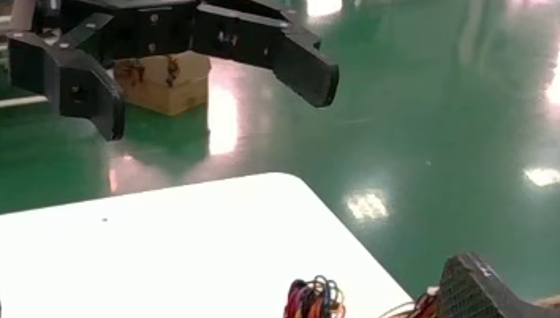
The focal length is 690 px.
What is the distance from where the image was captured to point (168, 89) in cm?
272.1

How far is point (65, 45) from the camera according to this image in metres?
0.34

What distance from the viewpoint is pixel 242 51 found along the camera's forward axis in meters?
0.36

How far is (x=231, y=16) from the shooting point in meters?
0.35

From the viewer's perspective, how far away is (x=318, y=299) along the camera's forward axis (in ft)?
1.28

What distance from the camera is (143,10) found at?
34.8 centimetres

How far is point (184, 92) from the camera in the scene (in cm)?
276.3

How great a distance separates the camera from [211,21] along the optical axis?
353mm
